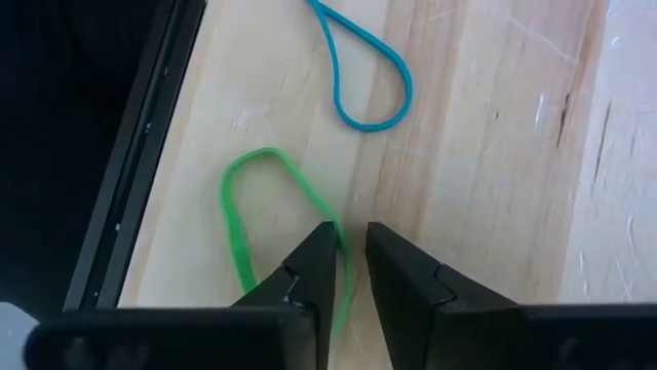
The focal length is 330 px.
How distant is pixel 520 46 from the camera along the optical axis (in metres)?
0.094

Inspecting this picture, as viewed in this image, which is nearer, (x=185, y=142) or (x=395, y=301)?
(x=395, y=301)

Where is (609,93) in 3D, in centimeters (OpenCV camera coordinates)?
(7.7, -2.5, 9.0)

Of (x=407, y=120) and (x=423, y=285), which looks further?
(x=407, y=120)

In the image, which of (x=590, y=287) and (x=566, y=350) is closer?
(x=566, y=350)

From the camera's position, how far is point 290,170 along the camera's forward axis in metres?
0.095

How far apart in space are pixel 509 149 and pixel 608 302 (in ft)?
0.153

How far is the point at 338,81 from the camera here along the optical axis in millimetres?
100

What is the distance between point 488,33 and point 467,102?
0.070ft

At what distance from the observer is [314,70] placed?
0.334 ft

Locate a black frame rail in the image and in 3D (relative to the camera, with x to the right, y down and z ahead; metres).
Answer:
[133,154], at (-0.060, -0.009, 0.103)

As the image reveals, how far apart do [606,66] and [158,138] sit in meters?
0.131

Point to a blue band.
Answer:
(364, 72)

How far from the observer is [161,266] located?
0.324 ft

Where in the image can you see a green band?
(246,206)

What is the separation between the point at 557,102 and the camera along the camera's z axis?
0.092 meters

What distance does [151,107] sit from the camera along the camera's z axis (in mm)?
107

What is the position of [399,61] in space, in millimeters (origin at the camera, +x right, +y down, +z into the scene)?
(21, -36, 98)

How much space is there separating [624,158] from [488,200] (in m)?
0.037

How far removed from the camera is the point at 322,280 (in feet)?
0.228
